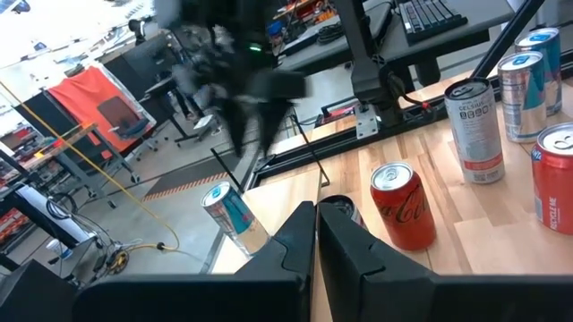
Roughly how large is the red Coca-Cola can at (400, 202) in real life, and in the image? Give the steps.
True size ≈ 12.8 cm
Edge pixels: (388, 164), (416, 250)
Size in pixels = √((416 - 388)² + (250 - 164)²) = 90 px
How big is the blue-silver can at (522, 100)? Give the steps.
True size ≈ 14.0 cm
Edge pixels: (519, 53), (526, 141)
Size in pixels = √((526 - 519)² + (141 - 53)²) = 88 px
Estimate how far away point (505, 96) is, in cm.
45.3
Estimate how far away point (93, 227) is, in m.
3.236
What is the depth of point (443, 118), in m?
0.623
